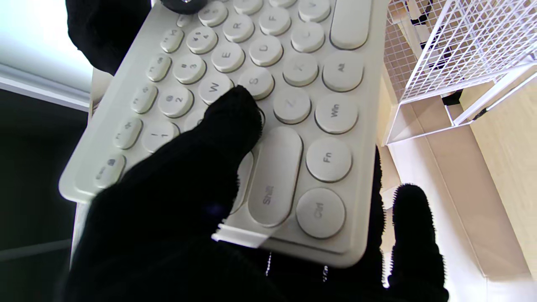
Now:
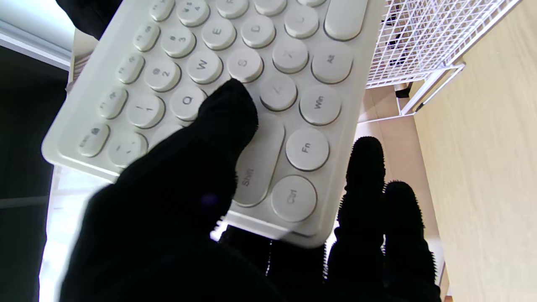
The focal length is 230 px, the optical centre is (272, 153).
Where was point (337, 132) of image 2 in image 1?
moved
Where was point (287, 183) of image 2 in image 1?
moved
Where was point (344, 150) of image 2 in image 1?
moved
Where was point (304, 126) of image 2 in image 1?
moved
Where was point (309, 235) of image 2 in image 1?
moved
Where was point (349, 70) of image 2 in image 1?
moved
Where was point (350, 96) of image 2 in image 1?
moved
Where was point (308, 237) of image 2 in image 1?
moved
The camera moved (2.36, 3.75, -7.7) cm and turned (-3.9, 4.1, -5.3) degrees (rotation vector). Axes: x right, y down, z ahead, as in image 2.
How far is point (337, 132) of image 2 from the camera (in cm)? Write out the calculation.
Same point in image 1: it moved, so can't triangulate
Depth by eye: about 11.0 cm
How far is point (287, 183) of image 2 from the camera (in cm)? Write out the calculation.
Same point in image 1: it moved, so can't triangulate
Depth by eye: about 10.6 cm
